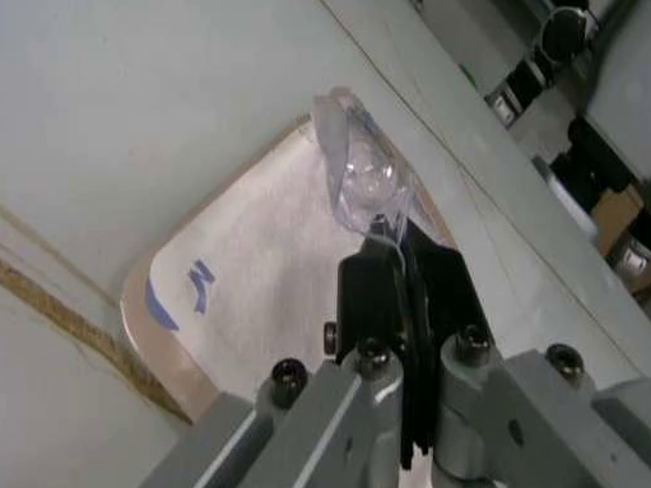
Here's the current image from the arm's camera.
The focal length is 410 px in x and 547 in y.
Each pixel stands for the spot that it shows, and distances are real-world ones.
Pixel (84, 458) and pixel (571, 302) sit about 0.415 m from each other.
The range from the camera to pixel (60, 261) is 0.115 m.
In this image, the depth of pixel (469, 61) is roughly 1.976 m.
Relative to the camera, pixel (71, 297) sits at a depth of 0.112 m.
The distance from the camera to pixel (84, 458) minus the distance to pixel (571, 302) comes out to -0.291 m.
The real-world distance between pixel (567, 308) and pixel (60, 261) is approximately 0.394 m.
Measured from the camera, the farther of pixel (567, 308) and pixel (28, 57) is pixel (567, 308).
